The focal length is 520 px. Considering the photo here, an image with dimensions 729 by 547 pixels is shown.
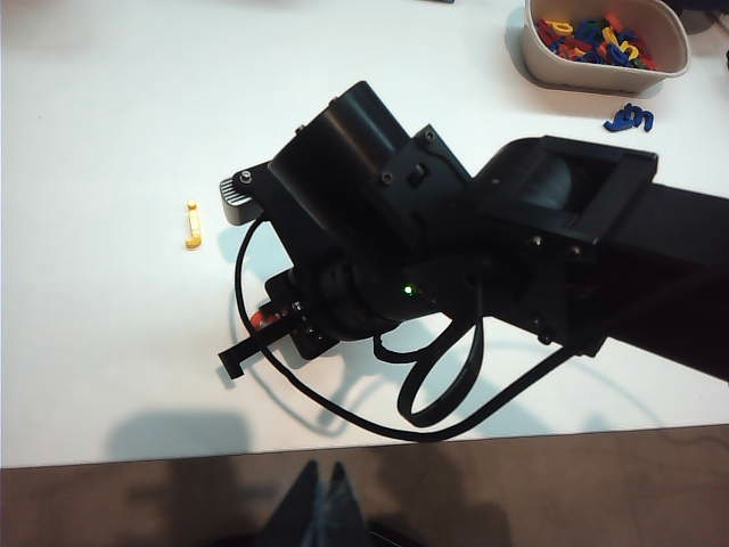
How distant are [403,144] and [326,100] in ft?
1.028

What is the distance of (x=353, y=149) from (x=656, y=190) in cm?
11.0

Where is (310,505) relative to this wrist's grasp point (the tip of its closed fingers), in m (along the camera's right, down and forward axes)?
(-0.002, 0.001, -0.007)

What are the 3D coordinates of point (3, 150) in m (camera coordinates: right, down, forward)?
(-0.304, -0.102, 0.425)

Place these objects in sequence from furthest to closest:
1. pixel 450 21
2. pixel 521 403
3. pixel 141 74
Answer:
pixel 450 21 > pixel 141 74 > pixel 521 403

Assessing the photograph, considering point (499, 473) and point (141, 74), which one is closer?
point (141, 74)

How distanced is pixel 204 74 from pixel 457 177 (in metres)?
0.362

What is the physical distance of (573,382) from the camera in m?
0.452

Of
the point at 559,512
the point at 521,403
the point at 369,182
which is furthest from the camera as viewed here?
the point at 559,512

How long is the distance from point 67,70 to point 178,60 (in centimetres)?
9.4

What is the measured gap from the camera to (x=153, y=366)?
39.0 centimetres

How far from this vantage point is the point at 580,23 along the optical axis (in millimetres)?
585

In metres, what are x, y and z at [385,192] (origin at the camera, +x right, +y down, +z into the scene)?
(0.005, -0.033, 0.207)

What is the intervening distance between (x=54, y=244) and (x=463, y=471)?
948 millimetres

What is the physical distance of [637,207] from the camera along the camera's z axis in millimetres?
166

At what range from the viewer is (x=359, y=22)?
54.5 centimetres

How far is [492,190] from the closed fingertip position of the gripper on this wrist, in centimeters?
12.5

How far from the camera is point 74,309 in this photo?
394 mm

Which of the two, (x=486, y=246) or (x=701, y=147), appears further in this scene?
(x=701, y=147)

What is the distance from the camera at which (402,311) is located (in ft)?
0.835

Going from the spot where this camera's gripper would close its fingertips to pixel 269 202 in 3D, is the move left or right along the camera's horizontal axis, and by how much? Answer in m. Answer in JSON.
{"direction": "left", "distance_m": 0.052}

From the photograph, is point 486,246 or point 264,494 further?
point 264,494

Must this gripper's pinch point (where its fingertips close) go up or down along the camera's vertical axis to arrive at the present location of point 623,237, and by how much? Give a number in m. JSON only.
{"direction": "up", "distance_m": 0.049}

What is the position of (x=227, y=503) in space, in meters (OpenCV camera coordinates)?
(-0.286, 0.444, 1.011)

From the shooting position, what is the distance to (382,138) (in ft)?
0.695

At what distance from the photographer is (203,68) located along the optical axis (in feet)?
1.606

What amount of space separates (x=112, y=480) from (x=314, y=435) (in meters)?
0.796
